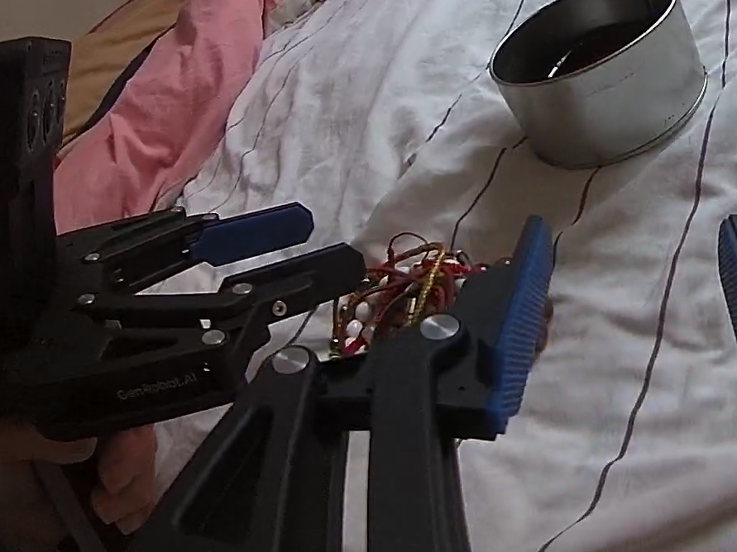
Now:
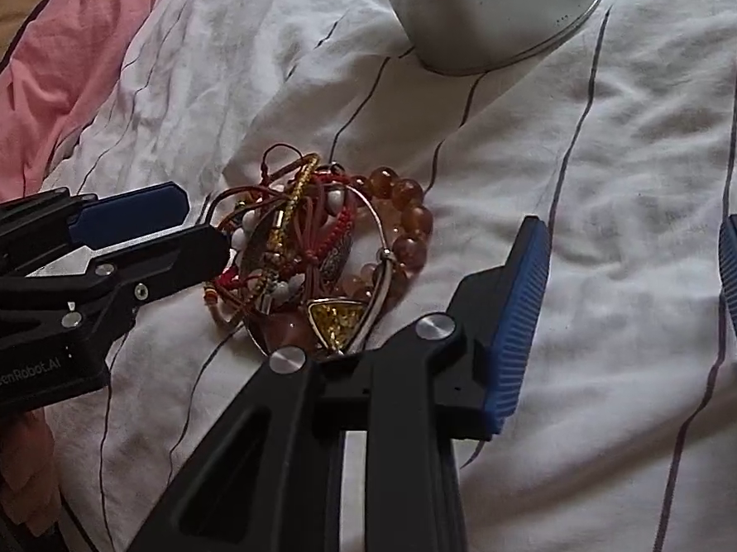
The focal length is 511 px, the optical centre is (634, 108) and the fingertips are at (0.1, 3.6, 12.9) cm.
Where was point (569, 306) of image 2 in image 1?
[676, 388]
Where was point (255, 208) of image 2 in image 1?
[381, 290]
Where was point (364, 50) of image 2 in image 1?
[479, 141]
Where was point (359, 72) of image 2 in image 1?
[476, 162]
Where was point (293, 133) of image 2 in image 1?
[415, 218]
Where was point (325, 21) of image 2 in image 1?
[437, 106]
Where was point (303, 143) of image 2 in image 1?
[425, 229]
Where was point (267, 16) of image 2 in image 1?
[378, 97]
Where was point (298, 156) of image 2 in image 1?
[423, 243]
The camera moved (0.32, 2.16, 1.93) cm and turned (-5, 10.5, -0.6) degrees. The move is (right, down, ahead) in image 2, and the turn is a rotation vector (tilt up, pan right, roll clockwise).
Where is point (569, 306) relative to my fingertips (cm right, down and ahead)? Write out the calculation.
In image 1: (676, 388)
Lens distortion: too large to triangulate
Depth by eye ≈ 13.5 cm
Right of the camera ≈ -1.8 cm
Down from the camera ≈ 5.6 cm
Offset = (right, down, depth) − fingertips = (-1.8, 5.6, 13.5) − (0.1, 3.6, 12.9) = (-1.9, 2.0, 0.6) cm
Between the fingers? no
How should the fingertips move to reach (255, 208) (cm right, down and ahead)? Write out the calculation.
In image 1: (381, 290)
Lens distortion: too large to triangulate
Depth by eye ≈ 16.1 cm
Right of the camera ≈ -15.3 cm
Down from the camera ≈ 4.0 cm
Offset = (right, down, depth) − fingertips = (-15.3, 4.0, 16.1) − (0.1, 3.6, 12.9) = (-15.4, 0.4, 3.2) cm
Between the fingers? no
